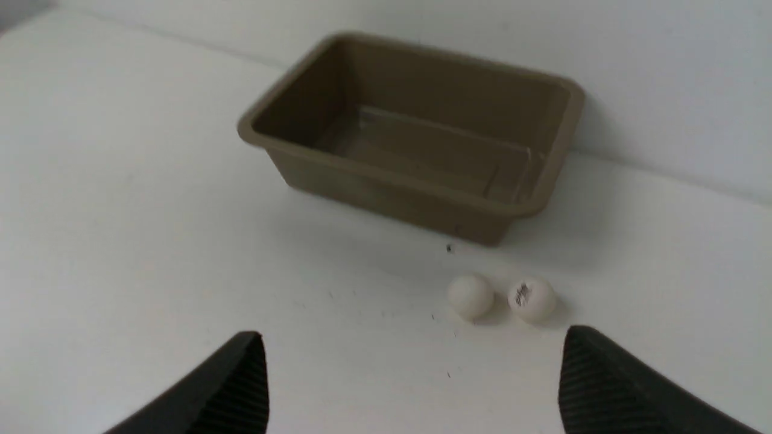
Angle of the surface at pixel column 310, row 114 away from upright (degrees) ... 14°
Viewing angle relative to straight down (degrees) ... 43°
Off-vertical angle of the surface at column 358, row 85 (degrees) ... 8°
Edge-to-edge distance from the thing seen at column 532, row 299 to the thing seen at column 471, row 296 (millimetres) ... 12 millimetres
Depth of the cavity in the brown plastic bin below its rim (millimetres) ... 92 millimetres
